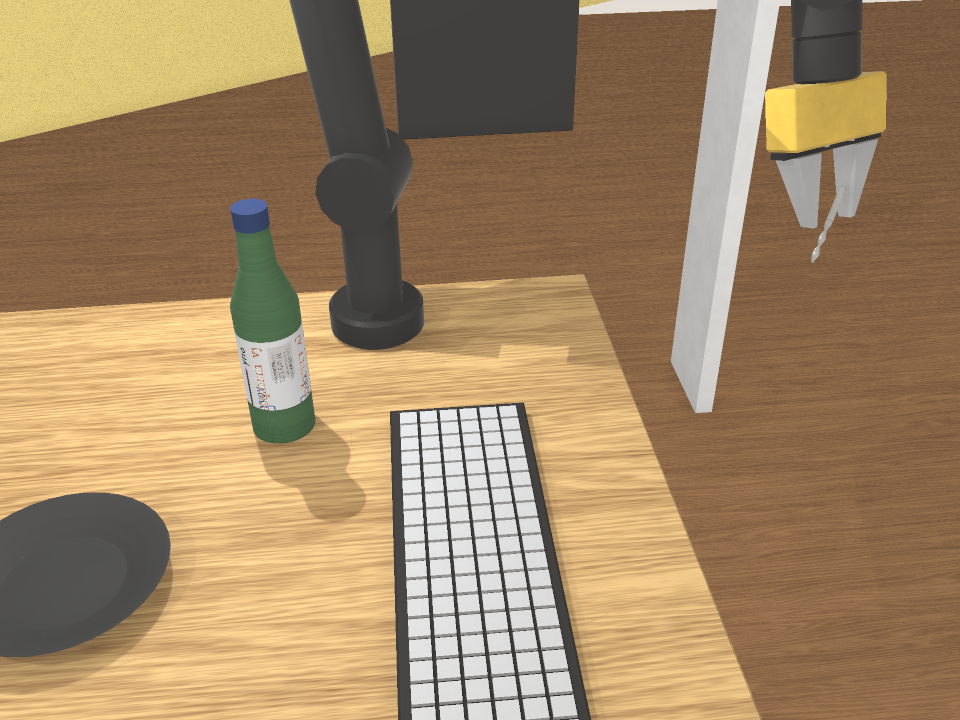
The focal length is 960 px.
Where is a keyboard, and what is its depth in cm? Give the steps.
Pixel: (477, 572)
Edge pixels: (394, 565), (557, 561)
Size in the image = sqrt((557 - 394)^2 + (565 - 561)^2) = 163 px
True size ≈ 12.9 cm
Depth = focal length * true size / size in the image = 960 * 12.9 / 163 = 76.0 cm
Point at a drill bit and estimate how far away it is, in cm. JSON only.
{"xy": [828, 222], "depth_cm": 91.4}
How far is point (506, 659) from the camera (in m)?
0.685
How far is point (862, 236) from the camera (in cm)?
314.1
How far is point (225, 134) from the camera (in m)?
3.892
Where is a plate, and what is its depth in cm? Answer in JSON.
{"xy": [76, 569], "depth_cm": 77.5}
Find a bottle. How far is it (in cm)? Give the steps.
Pixel: (269, 332)
Edge pixels: (233, 326), (300, 315)
Size in the image = sqrt((300 - 233)^2 + (326 - 315)^2) = 68 px
True size ≈ 5.8 cm
Depth = focal length * true size / size in the image = 960 * 5.8 / 68 = 81.9 cm
